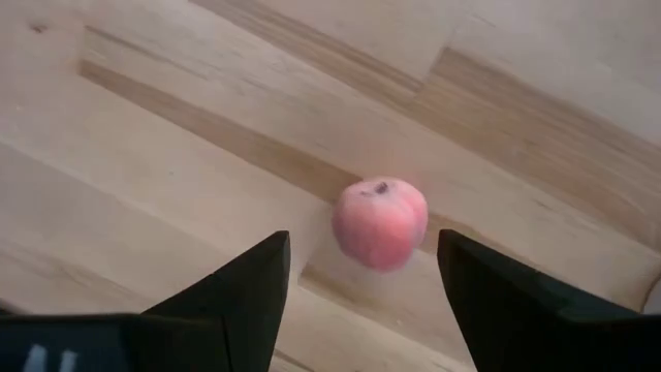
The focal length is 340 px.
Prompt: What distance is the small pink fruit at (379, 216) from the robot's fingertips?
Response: The small pink fruit at (379, 216) lies roughly 0.9 centimeters from the fingertips.

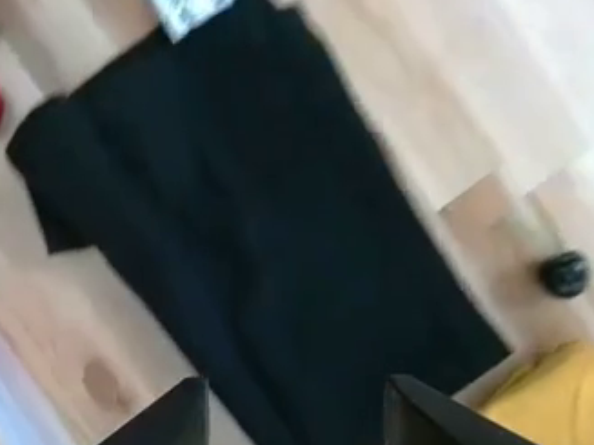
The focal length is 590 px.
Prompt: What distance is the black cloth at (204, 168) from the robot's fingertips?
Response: The black cloth at (204, 168) lies roughly 20.3 centimeters from the fingertips.

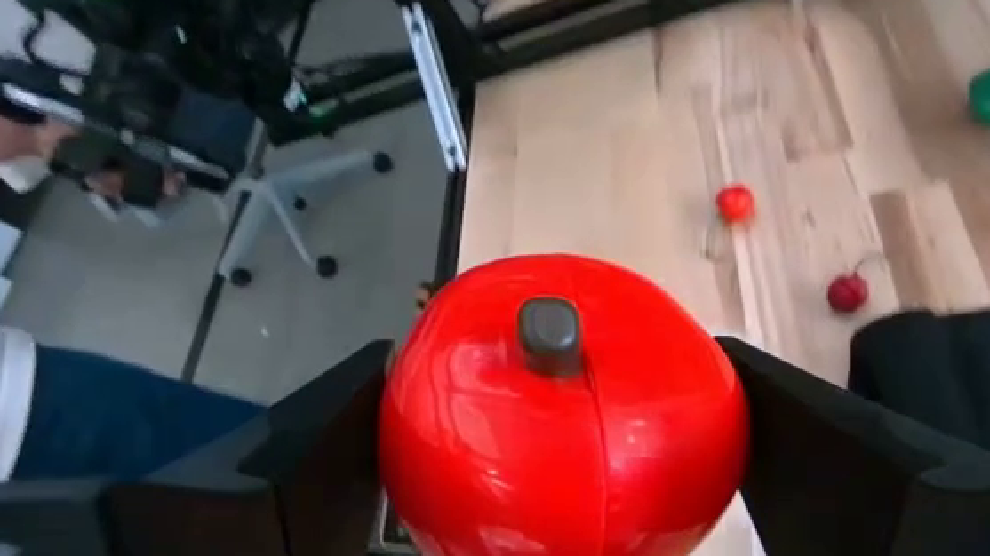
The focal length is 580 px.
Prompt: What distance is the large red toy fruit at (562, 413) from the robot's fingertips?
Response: The large red toy fruit at (562, 413) lies roughly 3.3 centimeters from the fingertips.

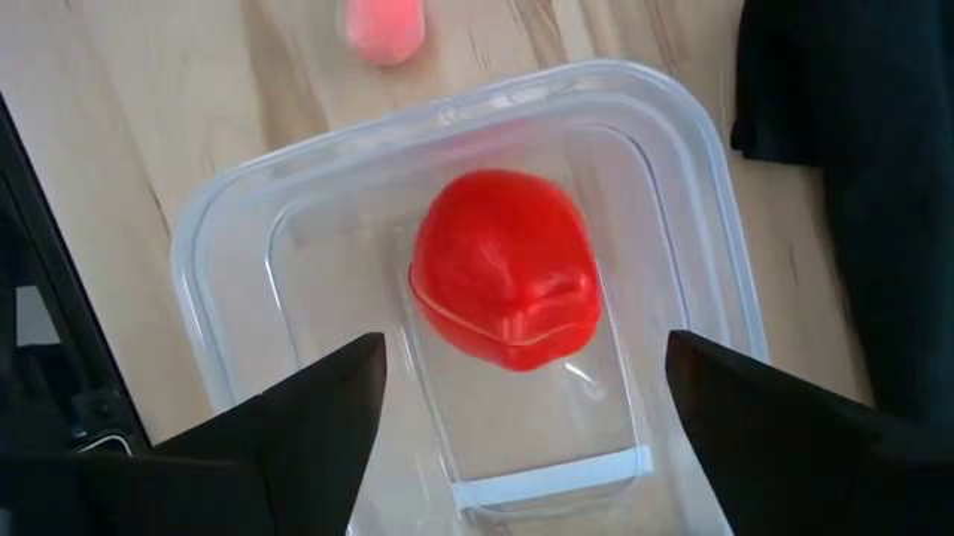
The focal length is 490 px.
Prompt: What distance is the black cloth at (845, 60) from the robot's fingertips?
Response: The black cloth at (845, 60) lies roughly 12.6 centimeters from the fingertips.

